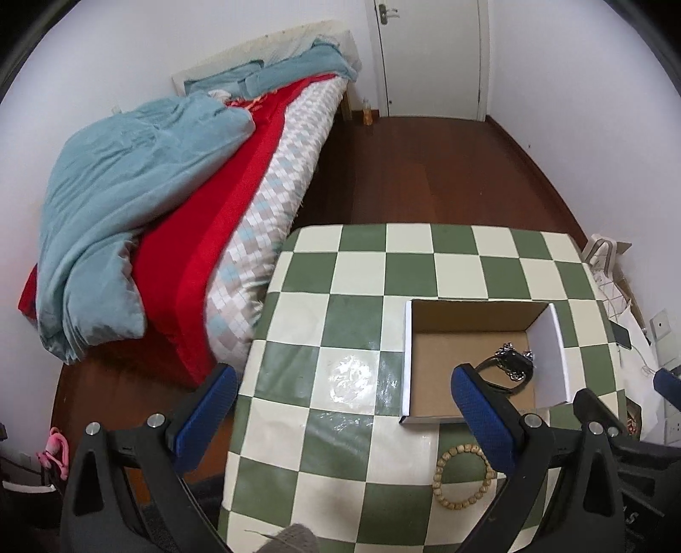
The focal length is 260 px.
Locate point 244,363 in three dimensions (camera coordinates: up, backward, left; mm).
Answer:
(-119, -379, 154)

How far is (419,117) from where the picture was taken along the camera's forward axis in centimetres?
173.9

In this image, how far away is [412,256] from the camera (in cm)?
37.9

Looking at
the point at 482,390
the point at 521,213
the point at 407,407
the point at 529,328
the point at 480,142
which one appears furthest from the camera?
the point at 480,142

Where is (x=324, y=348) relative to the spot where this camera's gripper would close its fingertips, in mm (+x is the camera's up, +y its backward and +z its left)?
(-39, -186, 22)

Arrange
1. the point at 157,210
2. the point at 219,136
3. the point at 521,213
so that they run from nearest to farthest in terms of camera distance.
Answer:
1. the point at 157,210
2. the point at 219,136
3. the point at 521,213

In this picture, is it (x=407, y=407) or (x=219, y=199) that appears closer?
(x=407, y=407)

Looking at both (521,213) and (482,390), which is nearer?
(482,390)

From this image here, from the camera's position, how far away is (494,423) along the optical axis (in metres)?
0.067

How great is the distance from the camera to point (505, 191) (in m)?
1.098

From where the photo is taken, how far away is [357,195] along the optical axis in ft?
3.891

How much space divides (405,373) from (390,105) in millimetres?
2180

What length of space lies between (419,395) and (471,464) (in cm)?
10.6

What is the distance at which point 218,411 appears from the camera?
8.5cm

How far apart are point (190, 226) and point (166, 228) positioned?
0.241 ft

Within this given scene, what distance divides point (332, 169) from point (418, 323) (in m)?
1.297

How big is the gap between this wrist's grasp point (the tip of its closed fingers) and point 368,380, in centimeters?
17.3

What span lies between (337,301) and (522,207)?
1.196 meters

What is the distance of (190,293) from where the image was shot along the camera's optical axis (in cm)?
34.3

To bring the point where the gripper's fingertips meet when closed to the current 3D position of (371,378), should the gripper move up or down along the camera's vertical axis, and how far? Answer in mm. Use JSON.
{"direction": "down", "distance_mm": 69}

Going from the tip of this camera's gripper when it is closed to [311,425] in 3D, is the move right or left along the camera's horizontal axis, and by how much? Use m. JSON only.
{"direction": "left", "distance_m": 0.034}

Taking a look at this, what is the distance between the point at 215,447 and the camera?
632 mm

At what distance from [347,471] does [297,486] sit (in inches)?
2.35

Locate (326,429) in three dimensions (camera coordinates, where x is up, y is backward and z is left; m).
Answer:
(-0.156, -0.259, 0.018)

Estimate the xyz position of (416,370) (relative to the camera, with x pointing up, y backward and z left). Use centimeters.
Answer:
(-9.4, -28.2, -8.4)

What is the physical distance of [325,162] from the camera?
1426 mm

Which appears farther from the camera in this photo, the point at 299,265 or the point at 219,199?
the point at 219,199
